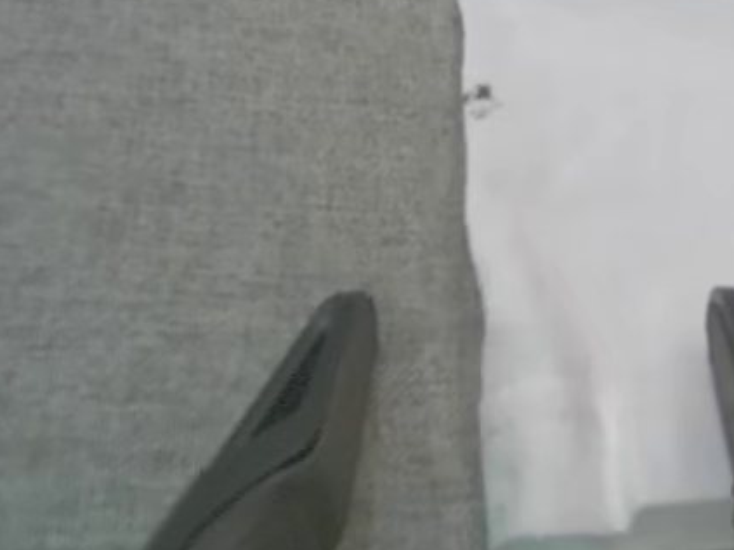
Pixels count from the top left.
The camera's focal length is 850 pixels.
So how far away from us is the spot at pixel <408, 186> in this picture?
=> 0.118 meters.
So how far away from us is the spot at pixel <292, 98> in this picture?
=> 0.124 meters.
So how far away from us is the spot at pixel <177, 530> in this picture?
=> 0.075 meters.
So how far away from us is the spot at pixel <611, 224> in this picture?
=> 0.114 meters.
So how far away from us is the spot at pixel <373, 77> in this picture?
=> 0.129 meters.
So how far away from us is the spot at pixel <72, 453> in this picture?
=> 0.093 meters.
